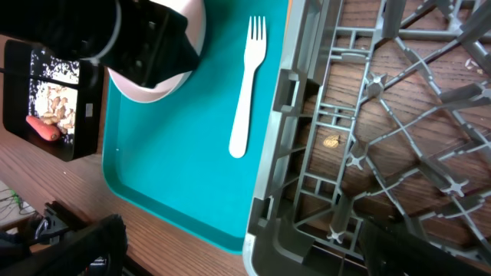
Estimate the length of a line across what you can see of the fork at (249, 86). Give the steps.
Actual size ≈ 16.0 cm
Endpoints: (238, 157), (260, 17)
Size in pixels = sqrt((260 - 238)^2 + (157 - 17)^2) = 142 px
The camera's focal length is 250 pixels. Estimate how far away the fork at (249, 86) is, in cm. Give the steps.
Depth = focal length * actual size / size in pixels = 250 * 16.0 / 142 = 28.2 cm
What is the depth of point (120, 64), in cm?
20.3
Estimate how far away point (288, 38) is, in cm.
16.6
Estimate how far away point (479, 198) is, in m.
0.187
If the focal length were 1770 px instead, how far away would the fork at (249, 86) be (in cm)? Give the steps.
Depth = focal length * actual size / size in pixels = 1770 * 16.0 / 142 = 199.4 cm
